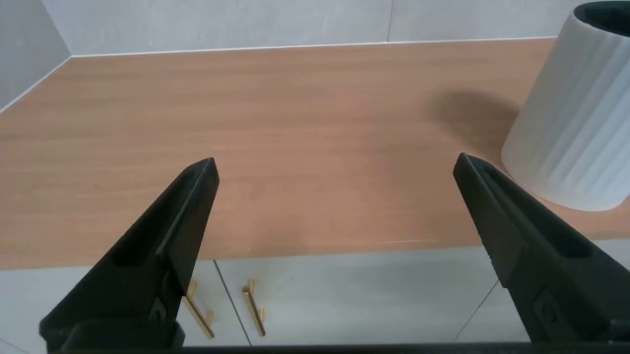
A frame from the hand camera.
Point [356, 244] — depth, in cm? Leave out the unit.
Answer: 36.2
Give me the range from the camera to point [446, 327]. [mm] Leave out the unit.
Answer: 623
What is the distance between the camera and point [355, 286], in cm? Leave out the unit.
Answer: 43.2
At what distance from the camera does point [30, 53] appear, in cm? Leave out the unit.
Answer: 67.3
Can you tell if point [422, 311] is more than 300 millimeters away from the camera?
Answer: yes
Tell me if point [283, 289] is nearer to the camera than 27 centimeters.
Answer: no
